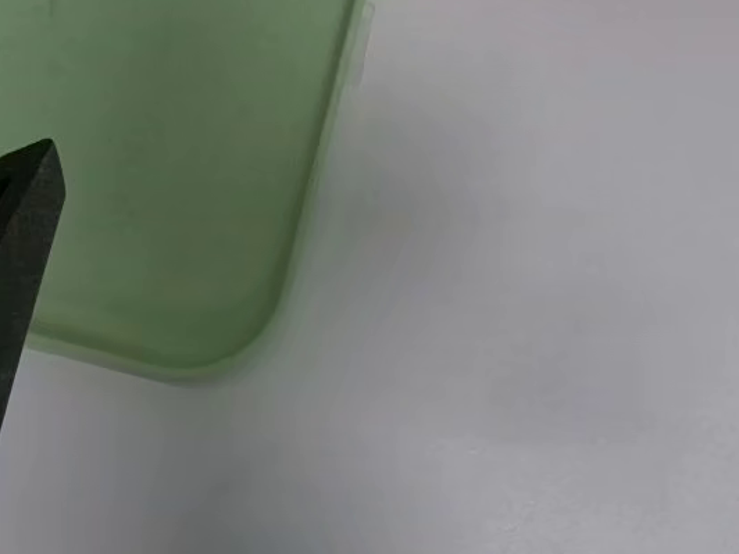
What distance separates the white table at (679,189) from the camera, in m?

0.305 m.

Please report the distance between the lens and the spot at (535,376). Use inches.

11.7 in.

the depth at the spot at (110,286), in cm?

29.8 cm.

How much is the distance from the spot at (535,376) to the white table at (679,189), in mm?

80 mm.

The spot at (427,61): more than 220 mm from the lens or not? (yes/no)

Yes.

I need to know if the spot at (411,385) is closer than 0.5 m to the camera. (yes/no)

Yes.

